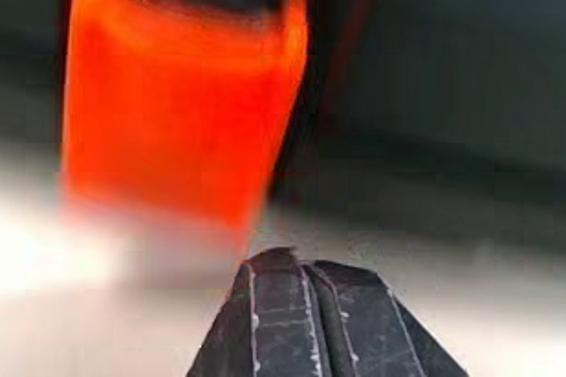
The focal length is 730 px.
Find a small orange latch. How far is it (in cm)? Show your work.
Location: (180, 90)
Edges: (68, 61), (288, 116)
Span in the image = √((288 - 68)² + (116 - 61)²) = 227 px
True span ≈ 2.7 cm
Depth = focal length × true span / span in the image = 730 × 2.7 / 227 = 8.7 cm
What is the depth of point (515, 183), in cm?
11.2
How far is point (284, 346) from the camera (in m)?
0.071
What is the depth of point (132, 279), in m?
0.120
